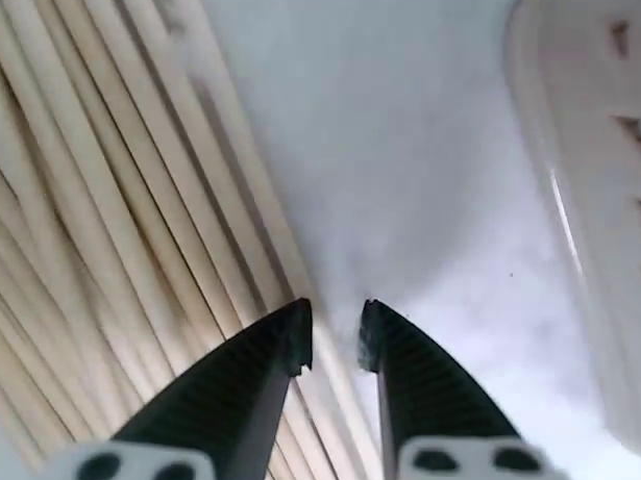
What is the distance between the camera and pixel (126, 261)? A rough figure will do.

~12 centimeters

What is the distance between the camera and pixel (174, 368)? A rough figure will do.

~13 centimeters

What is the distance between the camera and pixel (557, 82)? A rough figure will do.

~12 centimeters

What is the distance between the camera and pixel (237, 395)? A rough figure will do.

~10 centimeters

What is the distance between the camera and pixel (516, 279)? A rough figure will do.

~14 centimeters

